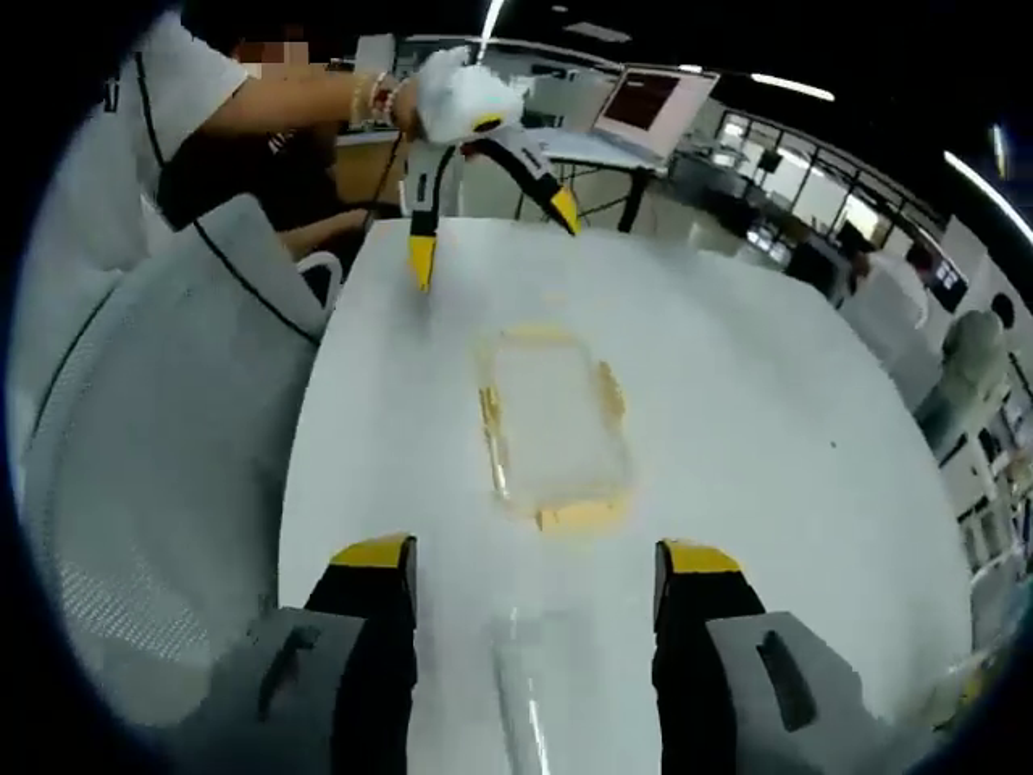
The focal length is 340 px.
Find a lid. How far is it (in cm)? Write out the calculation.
Pixel: (552, 423)
Opposite edges: (484, 433), (624, 418)
Size in the image = √((624 − 484)² + (433 − 418)²) = 141 px
True size ≈ 11.8 cm
Depth = focal length × true size ÷ size in the image = 340 × 11.8 ÷ 141 = 28.5 cm
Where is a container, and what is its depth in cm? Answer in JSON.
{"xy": [526, 685], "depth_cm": 14.8}
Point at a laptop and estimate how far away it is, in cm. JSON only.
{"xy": [638, 110], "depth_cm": 52.6}
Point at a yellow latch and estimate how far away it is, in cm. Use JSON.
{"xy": [577, 515], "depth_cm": 22.7}
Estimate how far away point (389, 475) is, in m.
0.224
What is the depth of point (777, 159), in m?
3.002
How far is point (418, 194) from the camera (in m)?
0.234
